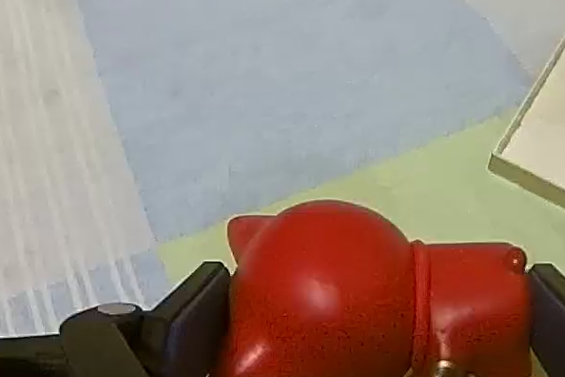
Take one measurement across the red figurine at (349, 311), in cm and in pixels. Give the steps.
Real size ≈ 6.0 cm
Opposite edges: (230, 289), (528, 346)
Size in the image = √((528 − 230)² + (346 − 289)²) = 303 px
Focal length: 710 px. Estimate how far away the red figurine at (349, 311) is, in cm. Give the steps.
Distance from the camera = focal length × real size / size in the image = 710 × 6.0 / 303 = 14.1 cm
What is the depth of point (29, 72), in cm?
25.8
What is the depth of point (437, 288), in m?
0.137
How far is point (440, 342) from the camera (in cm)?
13.1
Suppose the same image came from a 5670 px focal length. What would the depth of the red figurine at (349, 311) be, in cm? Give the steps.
Distance from the camera = focal length × real size / size in the image = 5670 × 6.0 / 303 = 112.3 cm
